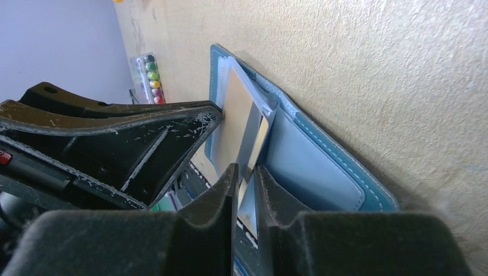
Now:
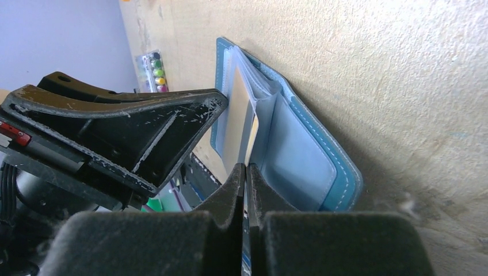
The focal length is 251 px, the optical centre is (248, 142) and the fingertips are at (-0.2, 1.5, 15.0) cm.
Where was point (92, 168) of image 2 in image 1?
[78, 188]
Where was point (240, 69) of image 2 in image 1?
[236, 78]
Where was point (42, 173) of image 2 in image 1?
[24, 194]
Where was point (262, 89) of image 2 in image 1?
[260, 100]
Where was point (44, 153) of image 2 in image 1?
[27, 172]
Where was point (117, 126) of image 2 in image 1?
[105, 142]
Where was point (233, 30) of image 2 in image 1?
[227, 38]
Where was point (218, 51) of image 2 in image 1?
[213, 58]
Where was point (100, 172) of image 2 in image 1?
[87, 192]
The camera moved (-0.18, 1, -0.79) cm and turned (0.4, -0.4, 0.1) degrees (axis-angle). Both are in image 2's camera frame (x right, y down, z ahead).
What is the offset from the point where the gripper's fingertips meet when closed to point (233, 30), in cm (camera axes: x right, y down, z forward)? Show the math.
Same point in image 1: (227, 38)
Lens distortion: small
Corrected for the turn = (227, 38) rotated by (-0.4, 0.4, -0.1) degrees = (229, 40)
Parallax in y = 40 − 30 = 10 px
Pixels from centre = 40 − 142 = -102 px
Depth = (focal length × move down − pixels from centre × move ahead) / parallax = (251 × 1 − (-102) × (-0.79)) / 10 = (251 − 80.58) / 10 = 170.42 / 10 = 17.0 cm
Right of the camera = (x − centre x) × depth / focal length = (233 − 248) × 17.0 / 251 = -1.0 cm
Down from the camera = (y − centre y) × depth / focal length = (30 − 142) × 17.0 / 251 = -7.6 cm
From the fingertips = (right, down, depth) − fingertips = (-1.0, -7.6, 17.0) − (-0.2, 1.5, 15.0) = (-0.8, -9.1, 2.0) cm
Between the fingers? no
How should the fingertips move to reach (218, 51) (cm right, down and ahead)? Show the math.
Same point in image 1: (213, 58)
Lens distortion: small
Corrected for the turn = (213, 58) rotated by (-0.4, 0.4, -0.1) degrees = (215, 60)
Parallax in y = 60 − 51 = 9 px, too small to triangulate
Depth ≈ 18.5 cm
Right of the camera = (x − centre x) × depth / focal length = (218 − 248) × 18.5 / 251 = -2.2 cm
Down from the camera = (y − centre y) × depth / focal length = (51 − 142) × 18.5 / 251 = -6.7 cm
From the fingertips = (right, down, depth) − fingertips = (-2.2, -6.7, 18.5) − (-0.2, 1.5, 15.0) = (-2.0, -8.2, 3.5) cm
Between the fingers? no
